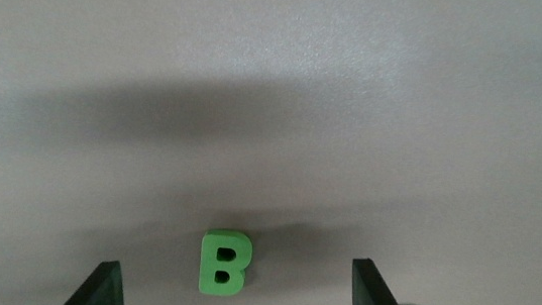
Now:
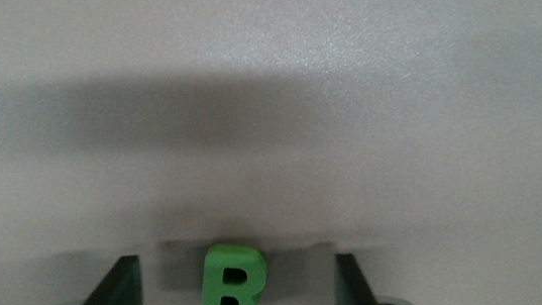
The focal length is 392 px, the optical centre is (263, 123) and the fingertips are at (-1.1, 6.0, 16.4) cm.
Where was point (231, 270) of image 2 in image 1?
[223, 250]
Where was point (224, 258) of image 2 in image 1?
[217, 239]
